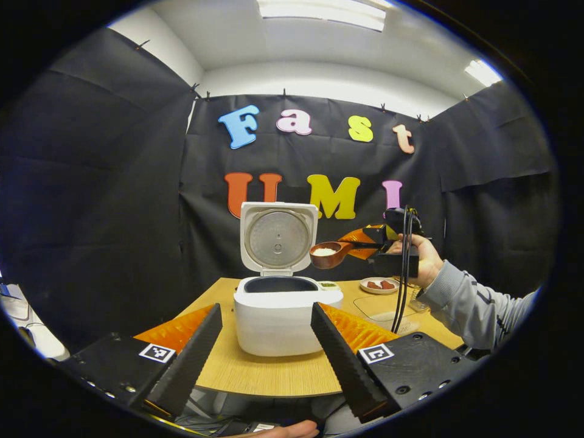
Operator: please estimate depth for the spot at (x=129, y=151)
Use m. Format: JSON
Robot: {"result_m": 0.543}
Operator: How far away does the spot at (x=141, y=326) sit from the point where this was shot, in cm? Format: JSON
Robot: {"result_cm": 54.7}
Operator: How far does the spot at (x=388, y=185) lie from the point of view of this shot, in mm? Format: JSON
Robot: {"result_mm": 1108}
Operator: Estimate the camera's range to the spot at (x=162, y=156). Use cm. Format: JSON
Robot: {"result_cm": 74.8}
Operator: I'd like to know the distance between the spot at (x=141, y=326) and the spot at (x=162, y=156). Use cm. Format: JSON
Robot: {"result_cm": 94.7}
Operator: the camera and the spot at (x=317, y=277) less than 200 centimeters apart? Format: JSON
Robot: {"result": true}
